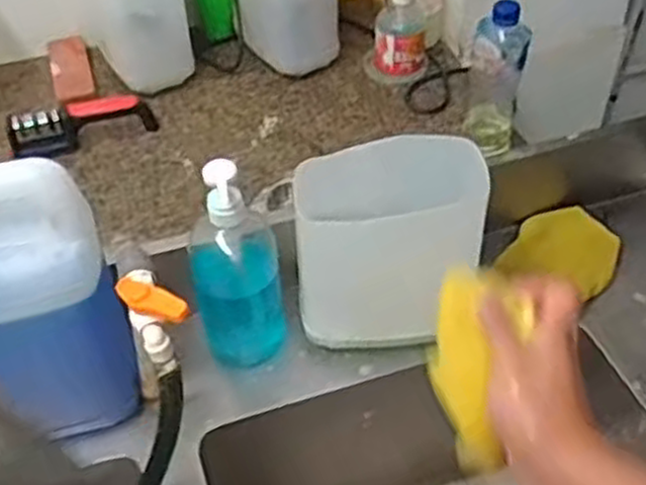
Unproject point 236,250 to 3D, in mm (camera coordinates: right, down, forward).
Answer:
(-90, 9, 811)

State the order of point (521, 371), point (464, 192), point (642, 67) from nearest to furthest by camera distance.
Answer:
point (521, 371), point (464, 192), point (642, 67)

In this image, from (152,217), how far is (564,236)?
52.5cm

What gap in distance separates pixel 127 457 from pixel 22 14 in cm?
77.6

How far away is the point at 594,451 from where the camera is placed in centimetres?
46.1

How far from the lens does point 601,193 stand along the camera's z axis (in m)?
1.112

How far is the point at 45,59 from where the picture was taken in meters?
1.269

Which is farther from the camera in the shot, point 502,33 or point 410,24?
point 410,24

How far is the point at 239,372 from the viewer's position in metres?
0.868

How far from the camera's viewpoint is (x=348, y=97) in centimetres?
120.0

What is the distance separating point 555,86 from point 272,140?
493mm

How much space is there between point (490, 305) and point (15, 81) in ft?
3.180

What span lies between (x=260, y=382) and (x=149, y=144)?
425mm

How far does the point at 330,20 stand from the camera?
3.954 ft

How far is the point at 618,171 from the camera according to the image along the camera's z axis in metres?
1.082

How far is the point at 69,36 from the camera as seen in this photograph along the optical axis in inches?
50.54

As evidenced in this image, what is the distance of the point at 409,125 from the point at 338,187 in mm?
360

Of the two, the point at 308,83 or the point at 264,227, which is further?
the point at 308,83

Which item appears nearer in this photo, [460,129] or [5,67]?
[460,129]

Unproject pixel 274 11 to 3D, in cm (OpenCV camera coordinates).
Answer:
(-7.2, -33.5, 115.9)

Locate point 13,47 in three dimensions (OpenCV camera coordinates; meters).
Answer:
(-0.498, -0.313, 1.264)

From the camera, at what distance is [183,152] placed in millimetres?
1110

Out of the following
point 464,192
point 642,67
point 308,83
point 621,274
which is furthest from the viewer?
point 642,67
